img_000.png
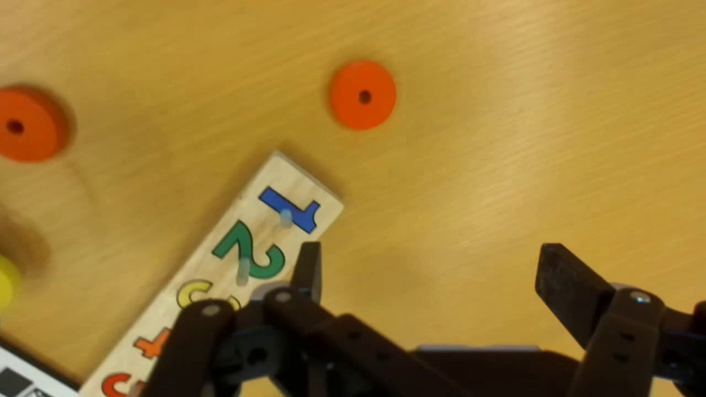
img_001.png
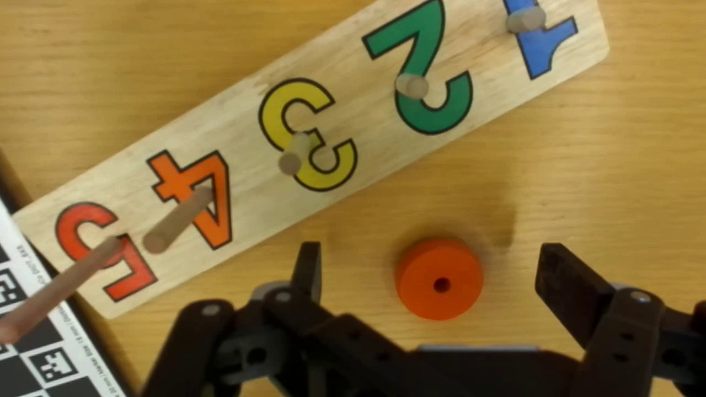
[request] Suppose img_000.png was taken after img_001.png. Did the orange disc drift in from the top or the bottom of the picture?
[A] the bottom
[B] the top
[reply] [A] the bottom
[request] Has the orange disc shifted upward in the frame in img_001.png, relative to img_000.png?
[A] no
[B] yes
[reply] [A] no
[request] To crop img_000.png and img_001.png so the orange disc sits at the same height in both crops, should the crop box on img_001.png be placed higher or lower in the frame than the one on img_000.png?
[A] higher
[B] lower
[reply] [B] lower
